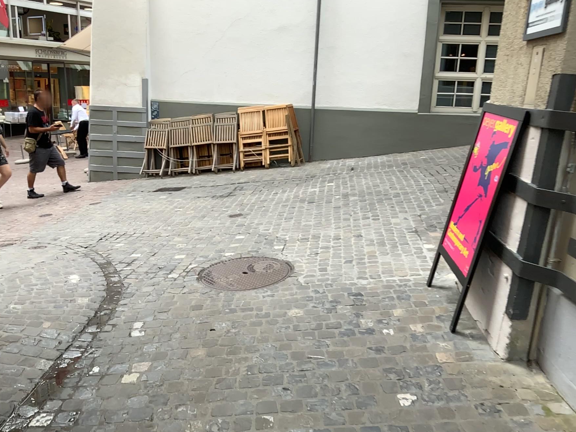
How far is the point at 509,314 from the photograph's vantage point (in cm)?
262

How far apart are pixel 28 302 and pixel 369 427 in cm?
248

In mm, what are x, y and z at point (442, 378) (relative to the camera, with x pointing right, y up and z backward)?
(750, -785, -2531)

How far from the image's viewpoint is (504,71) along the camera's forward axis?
3068mm

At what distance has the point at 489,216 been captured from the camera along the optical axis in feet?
9.97

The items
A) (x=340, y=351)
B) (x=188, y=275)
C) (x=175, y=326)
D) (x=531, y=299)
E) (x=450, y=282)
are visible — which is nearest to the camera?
(x=531, y=299)

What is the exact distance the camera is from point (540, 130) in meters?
2.50

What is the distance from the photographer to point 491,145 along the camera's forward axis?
301 cm

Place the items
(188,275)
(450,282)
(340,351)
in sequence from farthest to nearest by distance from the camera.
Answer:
(188,275) > (450,282) > (340,351)

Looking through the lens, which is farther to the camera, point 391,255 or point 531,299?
point 391,255

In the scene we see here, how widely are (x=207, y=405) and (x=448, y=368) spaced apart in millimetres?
1191

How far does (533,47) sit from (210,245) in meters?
3.15

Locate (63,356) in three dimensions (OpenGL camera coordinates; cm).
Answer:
(-125, -78, -288)

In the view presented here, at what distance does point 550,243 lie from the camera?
247 cm

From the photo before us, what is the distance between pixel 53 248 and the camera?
4.80m

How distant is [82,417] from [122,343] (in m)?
0.70

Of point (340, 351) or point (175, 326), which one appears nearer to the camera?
point (340, 351)

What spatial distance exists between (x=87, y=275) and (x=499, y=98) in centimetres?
323

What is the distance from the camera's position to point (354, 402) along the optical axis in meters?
2.37

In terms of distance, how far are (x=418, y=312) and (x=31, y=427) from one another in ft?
7.16

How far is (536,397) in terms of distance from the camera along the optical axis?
7.72ft

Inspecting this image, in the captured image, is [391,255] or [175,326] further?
[391,255]

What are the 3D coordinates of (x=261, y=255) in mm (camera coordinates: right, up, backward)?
(-227, -342, -4495)
